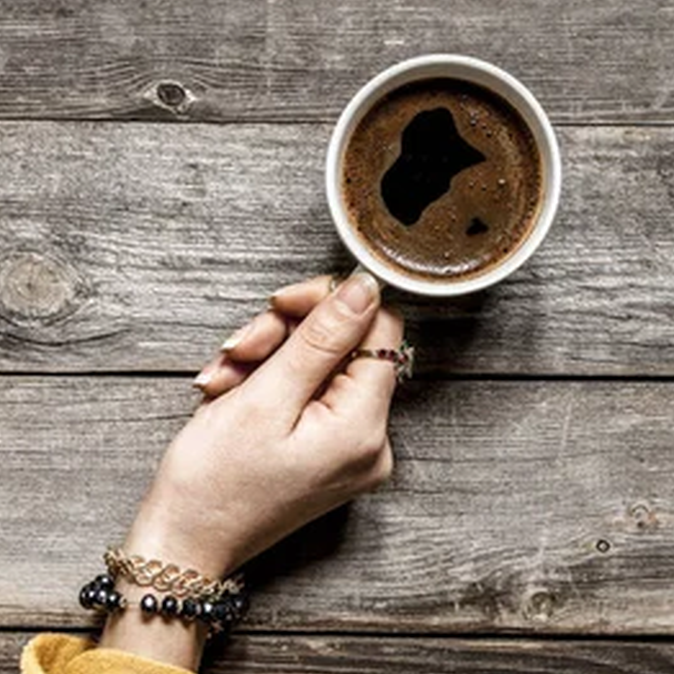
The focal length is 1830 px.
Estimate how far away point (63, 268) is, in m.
0.742
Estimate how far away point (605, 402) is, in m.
0.744
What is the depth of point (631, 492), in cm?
74.4
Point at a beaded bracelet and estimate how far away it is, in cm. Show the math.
Pixel: (168, 605)
Opposite edges: (78, 592), (245, 613)
Apparent size = √((245 - 78)² + (613 - 592)²) = 168 px
Real size ≈ 6.6 cm
Depth = focal length × real size / apparent size = 1830 × 6.6 / 168 = 71.9 cm
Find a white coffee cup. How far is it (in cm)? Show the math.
Pixel: (474, 78)
Opposite edges: (405, 289), (474, 60)
Apparent size = √((474 - 405)² + (289 - 60)²) = 239 px
Real size ≈ 9.1 cm
Depth = focal length × real size / apparent size = 1830 × 9.1 / 239 = 69.7 cm
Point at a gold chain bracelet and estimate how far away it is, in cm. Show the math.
Pixel: (168, 577)
Opposite edges: (104, 562), (237, 592)
Apparent size = √((237 - 104)² + (592 - 562)²) = 136 px
Real size ≈ 5.3 cm
Depth = focal length × real size / apparent size = 1830 × 5.3 / 136 = 71.3 cm
